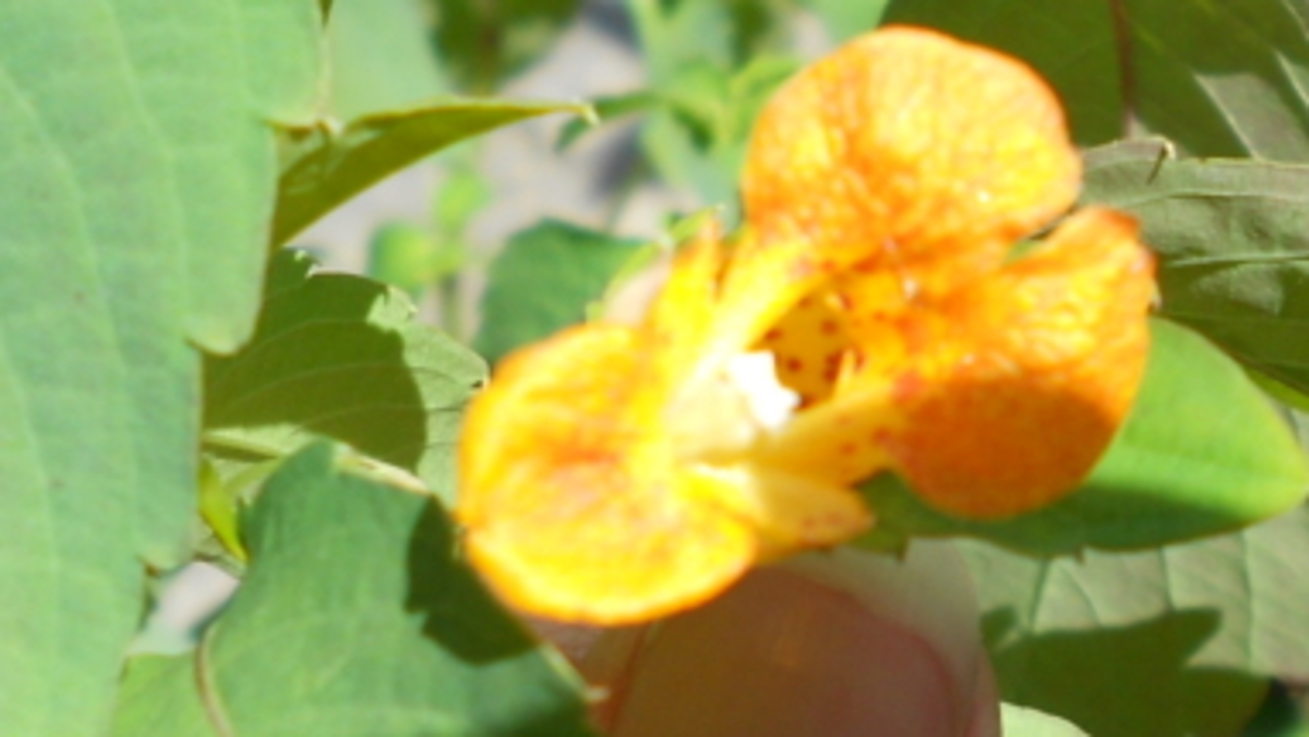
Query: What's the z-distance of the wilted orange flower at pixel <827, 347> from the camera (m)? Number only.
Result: 0.153
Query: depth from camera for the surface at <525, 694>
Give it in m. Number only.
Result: 0.141
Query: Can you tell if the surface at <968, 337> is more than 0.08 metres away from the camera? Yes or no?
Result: yes
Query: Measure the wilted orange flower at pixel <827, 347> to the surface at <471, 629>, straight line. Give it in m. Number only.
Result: 0.023
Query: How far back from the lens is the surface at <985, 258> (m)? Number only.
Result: 0.144
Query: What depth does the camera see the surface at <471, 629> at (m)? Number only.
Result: 0.142
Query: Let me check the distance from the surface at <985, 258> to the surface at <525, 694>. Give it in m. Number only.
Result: 0.028
